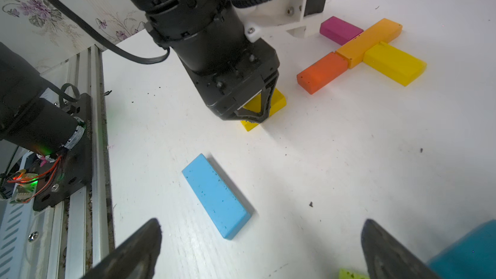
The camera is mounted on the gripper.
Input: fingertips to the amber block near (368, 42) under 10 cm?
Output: No
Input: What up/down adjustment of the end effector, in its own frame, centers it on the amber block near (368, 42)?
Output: Up: 5.0 cm
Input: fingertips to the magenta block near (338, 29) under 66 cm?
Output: Yes
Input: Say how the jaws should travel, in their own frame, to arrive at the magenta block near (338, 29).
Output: Right: 12.0 cm; up: 6.1 cm; forward: 25.8 cm
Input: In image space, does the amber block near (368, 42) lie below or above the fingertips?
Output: Above
